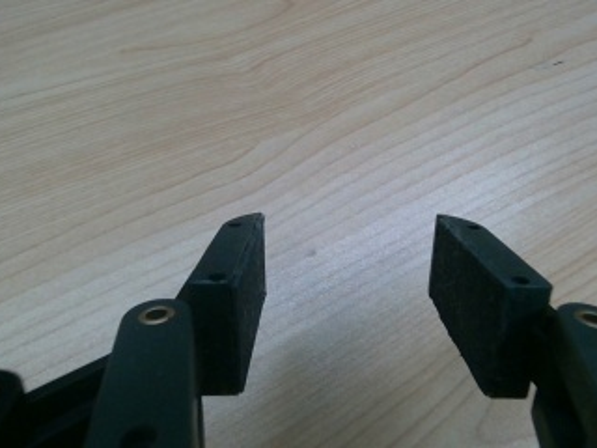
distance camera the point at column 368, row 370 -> Maybe 12.2 cm.
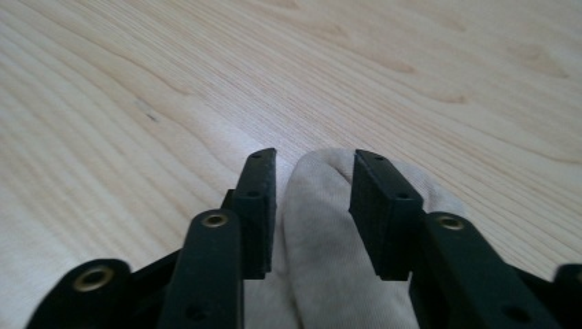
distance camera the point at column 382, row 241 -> Maybe 7.6 cm.
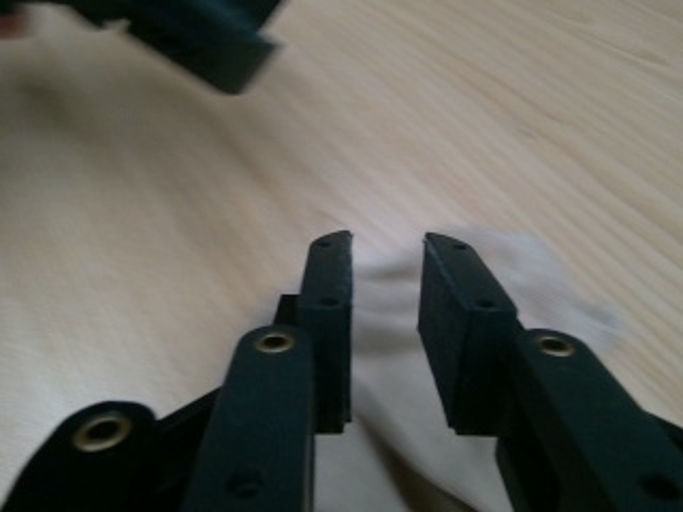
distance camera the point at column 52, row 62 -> Maybe 22.0 cm.
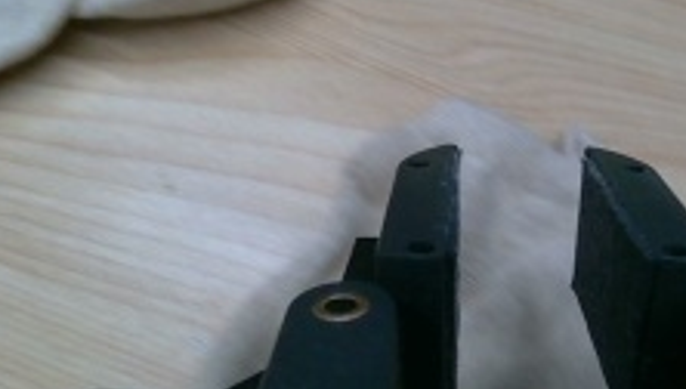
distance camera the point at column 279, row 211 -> Maybe 16.8 cm.
